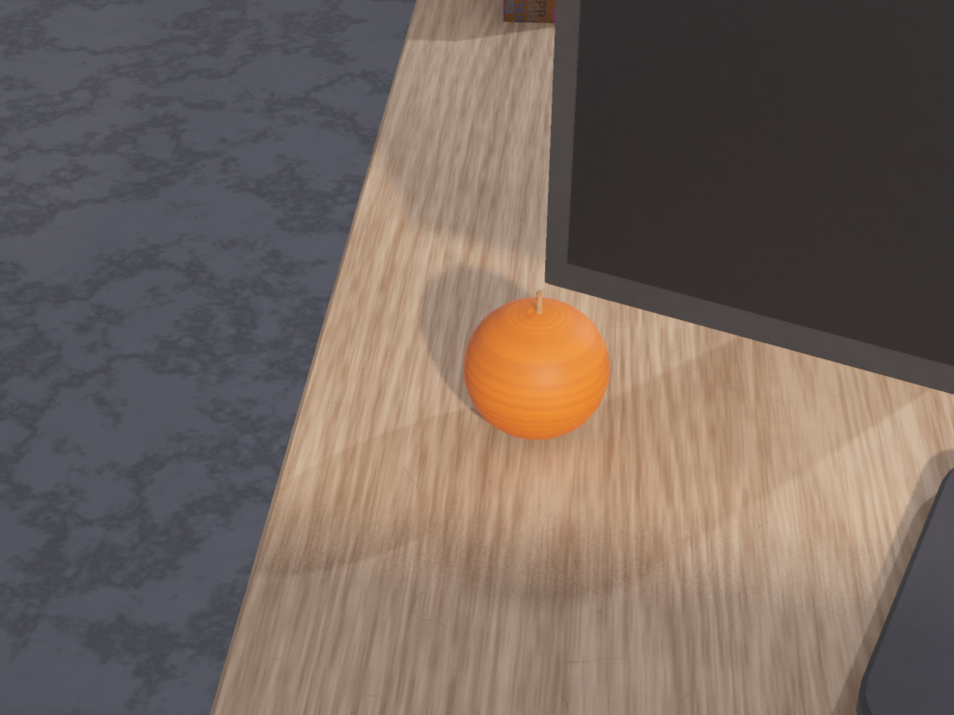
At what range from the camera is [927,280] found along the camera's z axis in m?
0.514

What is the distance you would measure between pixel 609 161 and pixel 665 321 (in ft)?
0.653

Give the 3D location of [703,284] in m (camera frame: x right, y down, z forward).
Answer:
(0.079, -0.025, 0.554)

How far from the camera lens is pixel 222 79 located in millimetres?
2667

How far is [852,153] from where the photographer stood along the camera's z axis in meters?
0.503

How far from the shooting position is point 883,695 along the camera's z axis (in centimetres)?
53.5

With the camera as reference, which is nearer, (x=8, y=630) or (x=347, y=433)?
(x=347, y=433)

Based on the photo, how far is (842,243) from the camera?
521mm

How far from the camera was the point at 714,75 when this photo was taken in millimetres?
510

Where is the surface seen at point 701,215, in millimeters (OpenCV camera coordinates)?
(76, -48, 540)

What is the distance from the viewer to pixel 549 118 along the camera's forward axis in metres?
0.898

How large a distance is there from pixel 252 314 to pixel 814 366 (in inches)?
57.56

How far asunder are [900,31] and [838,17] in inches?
0.75

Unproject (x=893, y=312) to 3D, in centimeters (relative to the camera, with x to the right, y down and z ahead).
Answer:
(13.7, -1.5, 52.6)

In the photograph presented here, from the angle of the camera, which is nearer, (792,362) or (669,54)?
(669,54)

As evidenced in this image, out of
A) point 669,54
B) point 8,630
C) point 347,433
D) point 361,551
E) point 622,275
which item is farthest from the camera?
point 8,630

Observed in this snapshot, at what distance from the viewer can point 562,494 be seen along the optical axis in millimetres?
633

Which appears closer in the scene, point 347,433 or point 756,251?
point 756,251

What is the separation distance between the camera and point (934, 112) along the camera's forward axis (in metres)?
0.484

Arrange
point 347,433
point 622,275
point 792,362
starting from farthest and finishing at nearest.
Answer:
point 792,362, point 347,433, point 622,275

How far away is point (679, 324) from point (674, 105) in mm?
221

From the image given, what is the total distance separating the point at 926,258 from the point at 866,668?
0.470ft

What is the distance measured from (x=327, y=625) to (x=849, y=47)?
26.7 cm
